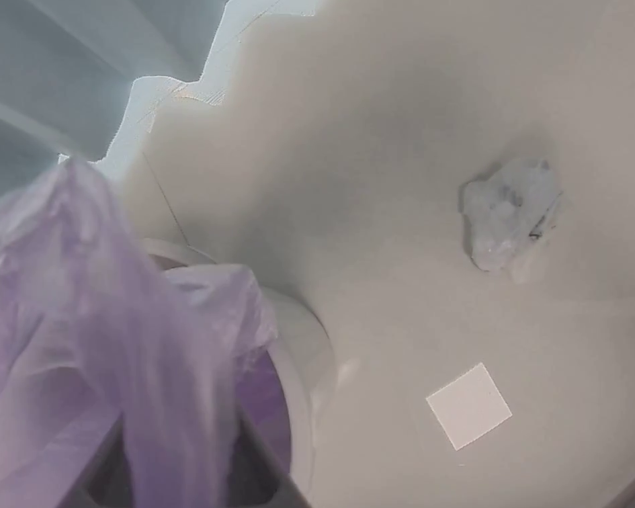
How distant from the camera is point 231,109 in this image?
48.2 cm

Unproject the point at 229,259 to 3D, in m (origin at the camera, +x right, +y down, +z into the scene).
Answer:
(-0.114, 0.008, 0.454)

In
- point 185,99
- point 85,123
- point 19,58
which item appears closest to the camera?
point 19,58

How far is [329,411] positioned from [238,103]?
429 mm

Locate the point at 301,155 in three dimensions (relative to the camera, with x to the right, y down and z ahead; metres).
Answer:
(-0.017, -0.126, 0.450)

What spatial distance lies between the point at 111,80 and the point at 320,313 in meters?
0.463

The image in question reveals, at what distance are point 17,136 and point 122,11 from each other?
0.278m

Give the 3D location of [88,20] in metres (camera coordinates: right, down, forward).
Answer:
(-0.274, -0.300, 0.314)

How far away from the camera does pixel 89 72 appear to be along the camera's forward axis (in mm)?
389

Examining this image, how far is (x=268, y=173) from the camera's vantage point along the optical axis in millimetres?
456

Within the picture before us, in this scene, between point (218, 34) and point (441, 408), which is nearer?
point (441, 408)

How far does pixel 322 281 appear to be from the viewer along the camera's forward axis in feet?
1.389

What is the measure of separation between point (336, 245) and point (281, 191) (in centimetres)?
10.1

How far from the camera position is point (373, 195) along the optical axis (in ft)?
1.389

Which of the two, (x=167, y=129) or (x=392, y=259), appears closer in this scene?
(x=392, y=259)

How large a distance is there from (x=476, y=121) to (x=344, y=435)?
15.04 inches

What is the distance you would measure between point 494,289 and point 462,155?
0.492 feet

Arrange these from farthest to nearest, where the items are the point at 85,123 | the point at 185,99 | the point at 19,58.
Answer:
1. the point at 185,99
2. the point at 85,123
3. the point at 19,58

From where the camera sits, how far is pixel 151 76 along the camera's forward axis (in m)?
0.461

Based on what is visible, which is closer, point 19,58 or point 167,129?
point 19,58

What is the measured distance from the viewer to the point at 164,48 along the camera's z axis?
15.22 inches

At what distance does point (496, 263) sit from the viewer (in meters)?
0.359

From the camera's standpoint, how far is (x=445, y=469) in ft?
1.202
